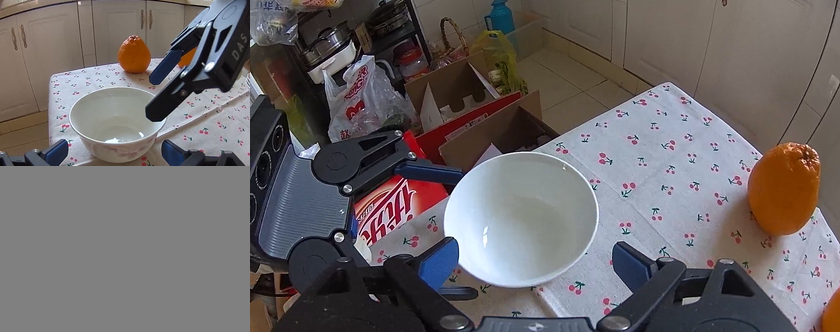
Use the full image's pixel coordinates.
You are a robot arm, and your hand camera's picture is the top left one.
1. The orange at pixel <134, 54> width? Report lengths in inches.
3.2
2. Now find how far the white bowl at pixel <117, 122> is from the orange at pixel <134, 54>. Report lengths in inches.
7.9
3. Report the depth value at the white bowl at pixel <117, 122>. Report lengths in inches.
8.8
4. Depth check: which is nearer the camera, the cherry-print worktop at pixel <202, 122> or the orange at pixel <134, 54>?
cherry-print worktop
